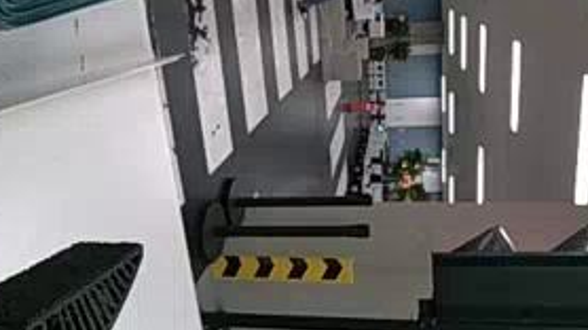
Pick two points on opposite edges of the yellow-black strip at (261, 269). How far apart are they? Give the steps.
Real span ≈ 77.9 cm
Edges: (212, 269), (352, 269)
Span in the image = 352 − 212 = 140 px
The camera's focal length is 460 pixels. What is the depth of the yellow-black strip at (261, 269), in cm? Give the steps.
Distance from the camera = focal length × real span / span in the image = 460 × 77.9 / 140 = 256.0 cm
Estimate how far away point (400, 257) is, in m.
2.488
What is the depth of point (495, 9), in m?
7.193
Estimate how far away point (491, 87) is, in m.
7.591
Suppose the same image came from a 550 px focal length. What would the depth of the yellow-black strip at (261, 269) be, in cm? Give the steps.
Distance from the camera = focal length × real span / span in the image = 550 × 77.9 / 140 = 306.0 cm
